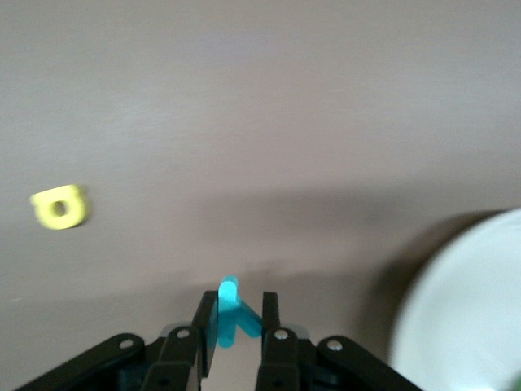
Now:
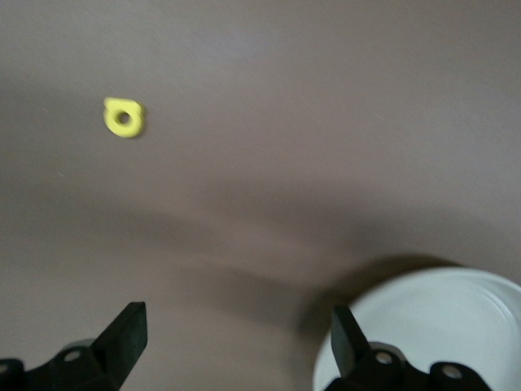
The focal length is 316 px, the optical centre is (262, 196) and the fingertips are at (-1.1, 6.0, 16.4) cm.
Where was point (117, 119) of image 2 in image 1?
[54, 211]
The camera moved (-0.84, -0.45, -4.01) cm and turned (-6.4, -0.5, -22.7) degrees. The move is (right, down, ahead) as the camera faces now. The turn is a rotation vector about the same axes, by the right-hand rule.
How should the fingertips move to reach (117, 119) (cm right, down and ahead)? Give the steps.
Match in image 1: (54, 211)
Lens distortion: small
Corrected for the turn = (54, 211) rotated by (6.4, 0.5, 22.7) degrees = (72, 95)
Shift in x = 72 - 117 = -45 px
Pixels from centre = 72 - 262 = -190 px
Depth = (focal length * move right - pixels from centre * move ahead) / shift = (316 * (-0.84) - (-190) * (-4.01)) / (-45) = (-265.44 - 761.9) / (-45) = -1027.34 / (-45) = 22.8 cm
Right of the camera ≈ -10.6 cm
Down from the camera ≈ -5.7 cm
From the fingertips = (right, down, depth) - fingertips = (-10.6, -5.7, 22.8) - (-1.1, 6.0, 16.4) = (-9.5, -11.7, 6.4) cm
If I closed now, would that point be between the fingertips? no
